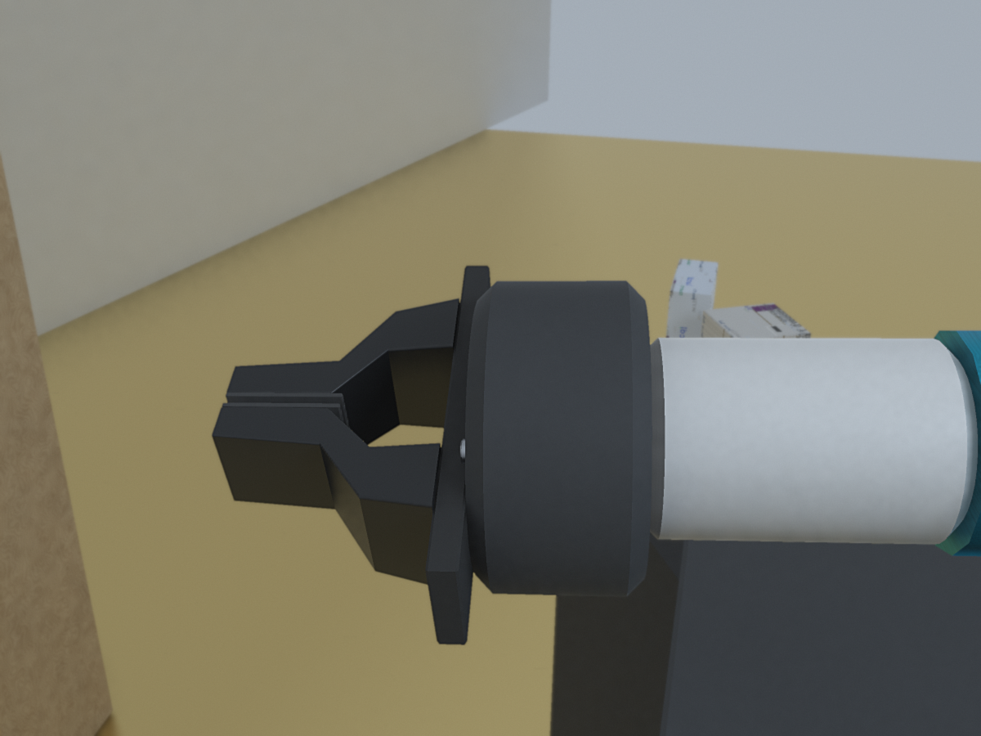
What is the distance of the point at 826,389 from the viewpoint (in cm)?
20.7

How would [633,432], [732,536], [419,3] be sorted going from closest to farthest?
[633,432] → [732,536] → [419,3]

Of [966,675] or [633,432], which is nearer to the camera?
[633,432]

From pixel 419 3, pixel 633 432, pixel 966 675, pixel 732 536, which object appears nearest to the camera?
pixel 633 432

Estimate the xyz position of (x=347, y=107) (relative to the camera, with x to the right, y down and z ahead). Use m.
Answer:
(-0.492, -0.898, 3.703)

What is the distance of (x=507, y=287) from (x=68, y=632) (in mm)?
1396

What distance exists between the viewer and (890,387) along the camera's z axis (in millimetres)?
207

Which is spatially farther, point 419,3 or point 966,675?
point 419,3

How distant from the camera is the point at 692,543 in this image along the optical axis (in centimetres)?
45.6

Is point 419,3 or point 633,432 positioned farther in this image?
point 419,3

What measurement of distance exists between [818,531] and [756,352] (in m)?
0.038

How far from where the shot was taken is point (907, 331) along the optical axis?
2.793 metres

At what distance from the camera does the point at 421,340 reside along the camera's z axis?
235mm

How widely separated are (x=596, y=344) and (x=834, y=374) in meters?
0.048

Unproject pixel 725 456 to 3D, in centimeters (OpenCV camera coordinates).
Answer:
(4.5, 1.7, 20.6)

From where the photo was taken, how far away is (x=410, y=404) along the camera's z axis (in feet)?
0.807

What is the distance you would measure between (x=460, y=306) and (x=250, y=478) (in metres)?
0.060

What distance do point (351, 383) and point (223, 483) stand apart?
6.471 feet

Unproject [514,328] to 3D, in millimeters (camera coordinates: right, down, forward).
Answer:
(5, -8, 206)

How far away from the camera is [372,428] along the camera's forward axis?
0.244 metres

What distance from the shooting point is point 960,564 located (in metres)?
0.444

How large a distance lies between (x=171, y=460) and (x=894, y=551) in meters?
1.940

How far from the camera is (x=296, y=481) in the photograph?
0.745ft
